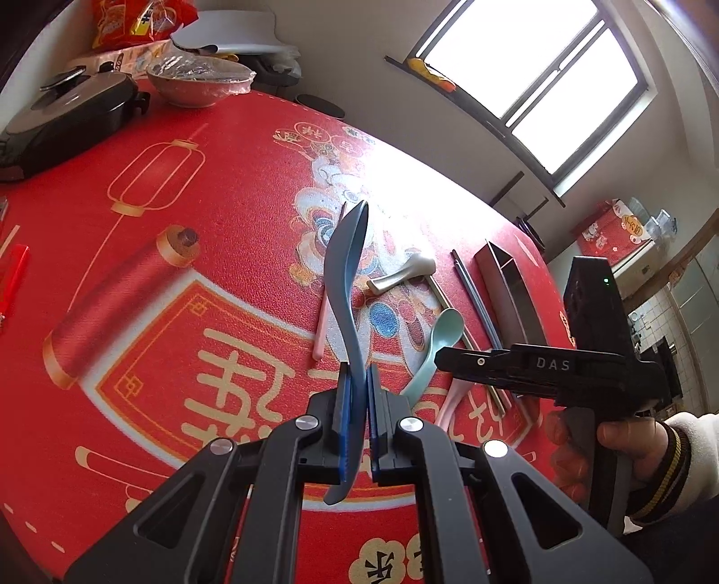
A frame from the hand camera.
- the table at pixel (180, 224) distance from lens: 8.3 in
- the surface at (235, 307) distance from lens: 7.9 in
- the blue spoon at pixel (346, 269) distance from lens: 4.7 in
